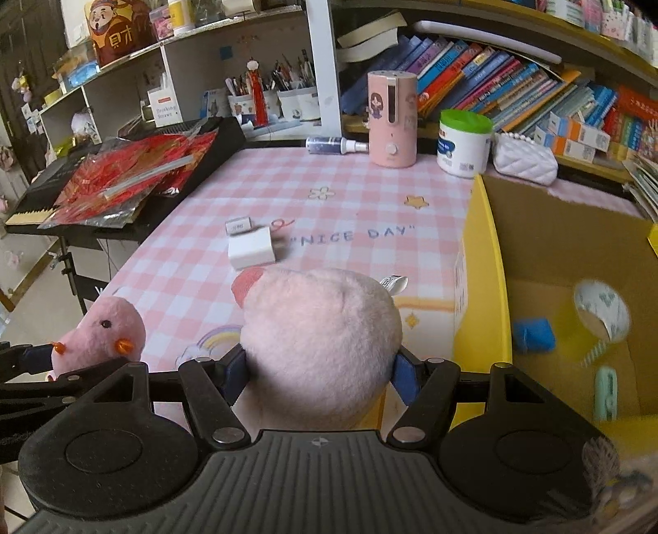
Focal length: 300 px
<question>Say which is nearer to the lens: the blue block @ 535,335 or the yellow cardboard box @ 485,288.</question>
<answer>The yellow cardboard box</answer>
<question>For this image, determine the depth of the pale pink plush pig @ 321,333.</question>
<answer>0.105 m</answer>
<question>How far is the small white box @ 239,226 from where the picture was taken?</question>
<answer>0.350 m</answer>
<question>Between the white charger @ 252,249 and point 527,330, what's closest to the camera?</question>
<answer>Point 527,330</answer>
